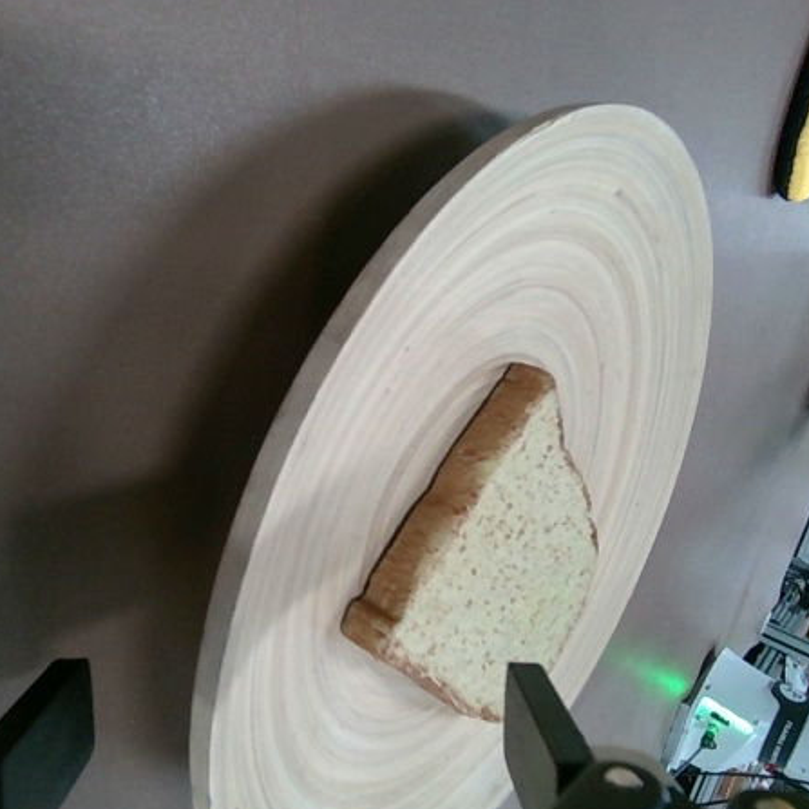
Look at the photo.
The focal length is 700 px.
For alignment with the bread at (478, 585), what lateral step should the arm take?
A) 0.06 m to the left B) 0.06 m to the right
B)
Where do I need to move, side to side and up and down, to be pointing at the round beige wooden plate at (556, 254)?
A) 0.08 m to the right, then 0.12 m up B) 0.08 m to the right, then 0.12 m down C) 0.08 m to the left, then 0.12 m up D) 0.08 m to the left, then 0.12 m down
A)
